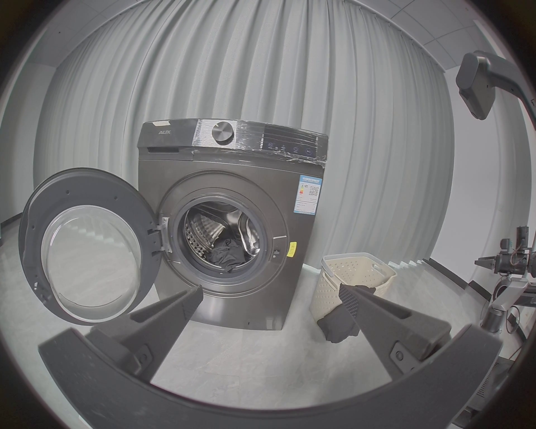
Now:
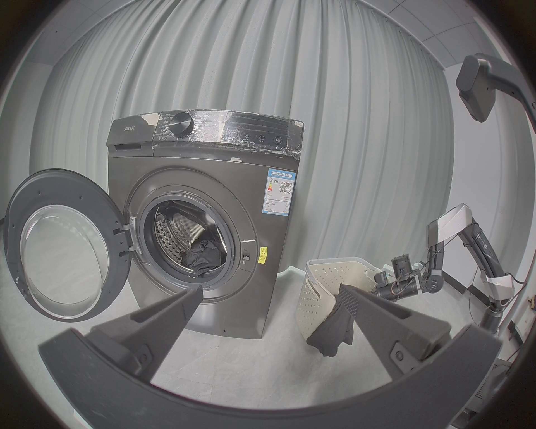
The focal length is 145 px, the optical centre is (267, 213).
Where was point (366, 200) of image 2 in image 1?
[371, 200]
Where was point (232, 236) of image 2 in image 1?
[266, 233]
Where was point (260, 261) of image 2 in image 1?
[289, 254]
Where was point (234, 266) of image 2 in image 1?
[265, 260]
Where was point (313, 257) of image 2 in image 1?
[325, 254]
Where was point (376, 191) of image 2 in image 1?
[380, 192]
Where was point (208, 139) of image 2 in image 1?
[249, 148]
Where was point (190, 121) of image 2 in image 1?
[232, 131]
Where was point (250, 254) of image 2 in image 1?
[280, 249]
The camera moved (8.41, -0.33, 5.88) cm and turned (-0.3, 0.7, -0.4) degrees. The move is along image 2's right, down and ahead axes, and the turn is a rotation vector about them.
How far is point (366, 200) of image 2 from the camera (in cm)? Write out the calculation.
Same point in image 1: (371, 200)
Lens distortion: too large to triangulate
Depth ≈ 96.0 cm
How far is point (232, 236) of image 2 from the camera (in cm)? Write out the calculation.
Same point in image 1: (266, 233)
Lens distortion: small
With the camera's turn undone = (266, 233) rotated by (0.3, -0.7, 0.4) degrees = (264, 232)
Shift in x = 264 - 232 = 32 px
Pixels from centre = 264 - 267 = -3 px
Depth = (focal length × move right - pixels from centre × move ahead) / shift = (145 × 8.41 - (-3) × 5.88) / 32 = (1219.45 - (-17.64)) / 32 = 1237.09 / 32 = 38.7 cm
